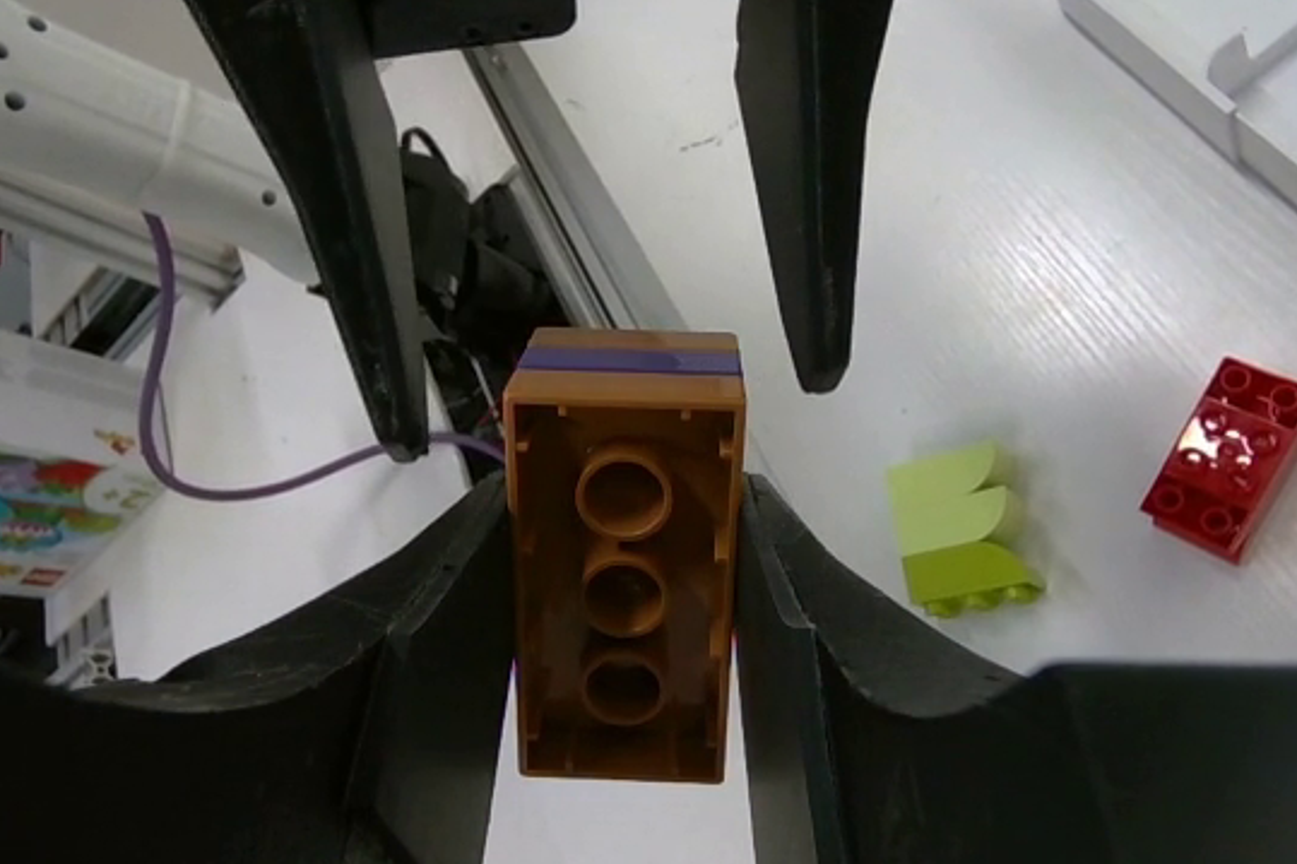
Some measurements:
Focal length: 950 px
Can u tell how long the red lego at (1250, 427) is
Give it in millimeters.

It's about 65 millimeters long.

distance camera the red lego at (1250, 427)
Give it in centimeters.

Close to 32.2 centimeters.

